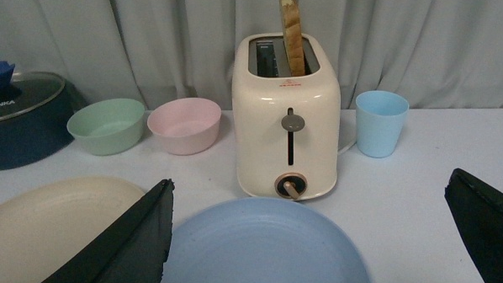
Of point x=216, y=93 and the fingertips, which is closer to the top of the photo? point x=216, y=93
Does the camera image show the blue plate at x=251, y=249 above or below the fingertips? below
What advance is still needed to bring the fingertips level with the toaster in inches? approximately 8.8 inches
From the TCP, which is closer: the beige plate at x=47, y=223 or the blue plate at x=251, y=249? the blue plate
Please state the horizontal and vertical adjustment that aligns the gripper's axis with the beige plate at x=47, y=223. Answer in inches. left 11.0 inches; down 10.1 inches
